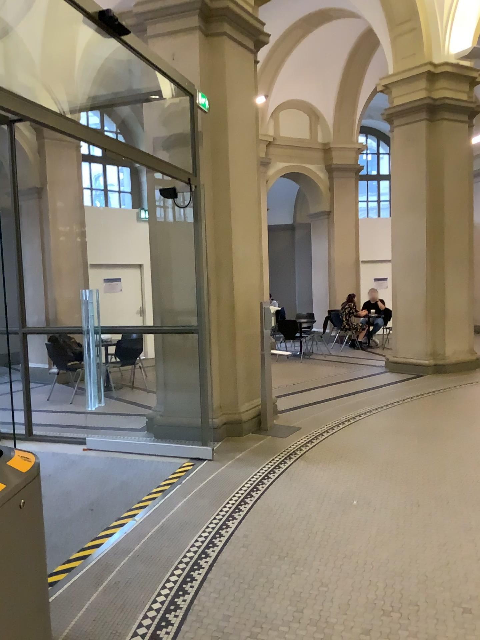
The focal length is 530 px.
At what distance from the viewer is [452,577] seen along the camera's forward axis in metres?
2.72

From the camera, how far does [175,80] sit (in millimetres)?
4473

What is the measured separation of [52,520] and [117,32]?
3.24 m

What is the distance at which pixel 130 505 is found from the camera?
12.3 ft

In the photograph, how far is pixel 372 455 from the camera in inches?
180

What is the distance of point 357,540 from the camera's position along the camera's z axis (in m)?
3.13

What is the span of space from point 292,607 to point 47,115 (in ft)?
9.10

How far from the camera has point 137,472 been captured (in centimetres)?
436

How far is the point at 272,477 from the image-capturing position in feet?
13.7

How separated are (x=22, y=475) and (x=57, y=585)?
1.46 meters

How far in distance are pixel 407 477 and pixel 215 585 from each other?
6.34 feet

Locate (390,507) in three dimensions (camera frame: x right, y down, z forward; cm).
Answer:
(100, 127, 355)

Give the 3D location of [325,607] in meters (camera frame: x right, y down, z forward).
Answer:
(0.40, 1.37, 2.52)

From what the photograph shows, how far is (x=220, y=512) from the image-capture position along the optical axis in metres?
3.56

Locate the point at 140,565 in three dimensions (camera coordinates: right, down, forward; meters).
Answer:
(-0.56, 1.37, 2.94)

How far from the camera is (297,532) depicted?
3248 millimetres
